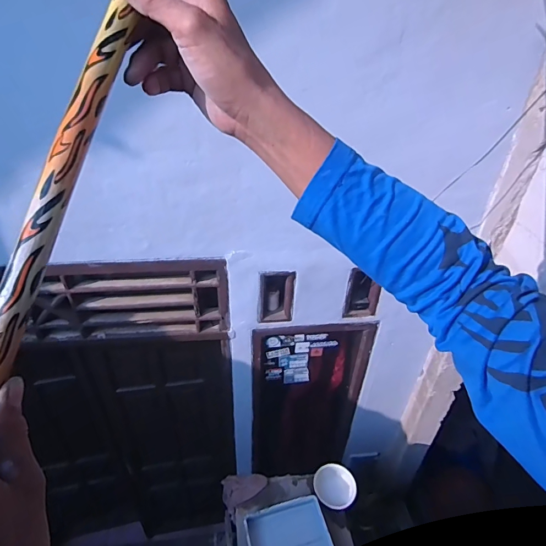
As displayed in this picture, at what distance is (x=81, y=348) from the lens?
1474 millimetres

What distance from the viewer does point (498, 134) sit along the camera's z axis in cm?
111.0

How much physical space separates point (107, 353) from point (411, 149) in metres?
1.317

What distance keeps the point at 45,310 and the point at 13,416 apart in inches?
50.68

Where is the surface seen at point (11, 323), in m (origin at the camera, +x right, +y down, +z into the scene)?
(-0.159, 0.031, 0.234)

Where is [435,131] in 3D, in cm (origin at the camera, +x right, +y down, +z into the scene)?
(46.3, -40.4, 109.7)

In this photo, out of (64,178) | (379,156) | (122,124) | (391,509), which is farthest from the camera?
(391,509)

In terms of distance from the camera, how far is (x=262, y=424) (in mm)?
1904

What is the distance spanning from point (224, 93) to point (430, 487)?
2.799 meters

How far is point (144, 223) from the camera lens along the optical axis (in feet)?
3.943

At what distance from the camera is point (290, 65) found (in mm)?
985

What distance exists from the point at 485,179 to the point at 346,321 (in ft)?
2.323

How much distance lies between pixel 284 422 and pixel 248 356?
62.3cm

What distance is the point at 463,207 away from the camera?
139.3 centimetres

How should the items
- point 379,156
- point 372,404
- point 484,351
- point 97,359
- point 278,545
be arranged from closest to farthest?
1. point 484,351
2. point 379,156
3. point 278,545
4. point 97,359
5. point 372,404

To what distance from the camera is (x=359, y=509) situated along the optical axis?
2.093m

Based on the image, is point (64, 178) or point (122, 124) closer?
point (64, 178)

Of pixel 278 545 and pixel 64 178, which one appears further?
pixel 278 545

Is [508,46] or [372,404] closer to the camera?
[508,46]

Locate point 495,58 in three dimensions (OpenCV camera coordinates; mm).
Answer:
(590, -568, 1021)

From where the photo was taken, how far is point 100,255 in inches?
49.15

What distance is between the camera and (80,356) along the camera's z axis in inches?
59.26

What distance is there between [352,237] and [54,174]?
0.234m
